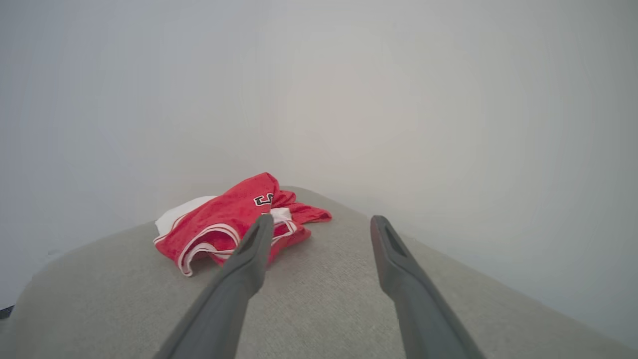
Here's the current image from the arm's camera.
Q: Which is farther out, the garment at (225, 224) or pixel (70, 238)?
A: Pixel (70, 238)
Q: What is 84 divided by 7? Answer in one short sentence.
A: 84 divided by 7 is 12.
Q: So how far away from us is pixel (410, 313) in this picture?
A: 6.8 cm
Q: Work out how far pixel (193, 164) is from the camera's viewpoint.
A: 92.3 cm
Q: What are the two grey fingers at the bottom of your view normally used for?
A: They are used to grasp and hold objects.
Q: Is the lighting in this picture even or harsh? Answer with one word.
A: Even
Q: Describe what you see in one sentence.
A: A crumpled piece of red and white fabric with a dark mark on it lies on a plain grey-beige surface in front of a pale wall, with two grey gripper fingers in the foreground.
